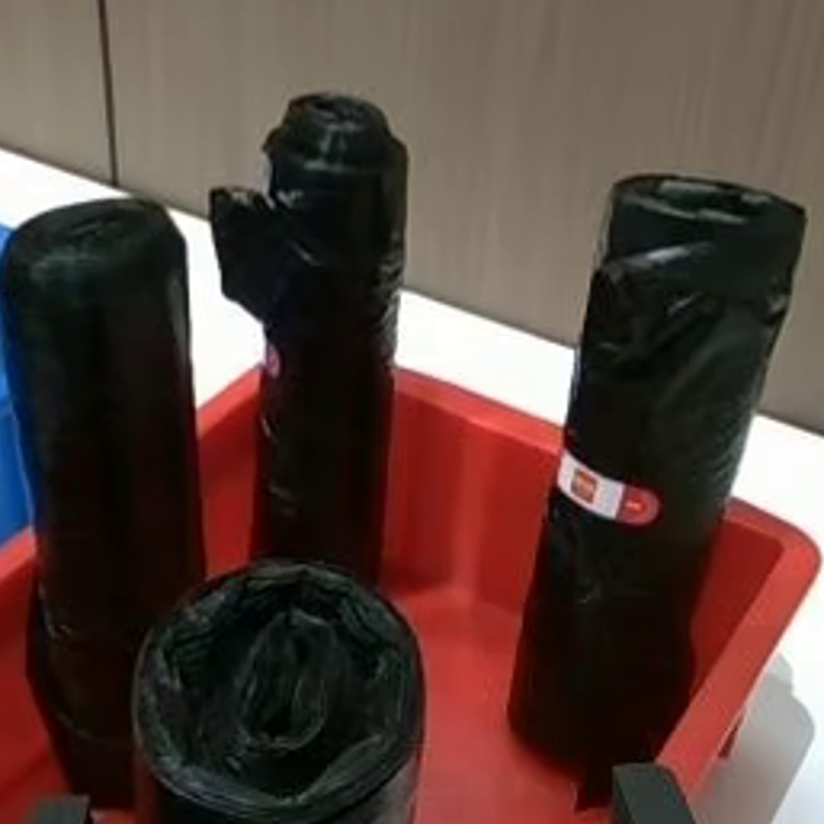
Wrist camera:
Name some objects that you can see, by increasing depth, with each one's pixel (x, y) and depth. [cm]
- black plastic bag roll: [687, 306], 28.5 cm
- black plastic bag roll: [315, 258], 33.6 cm

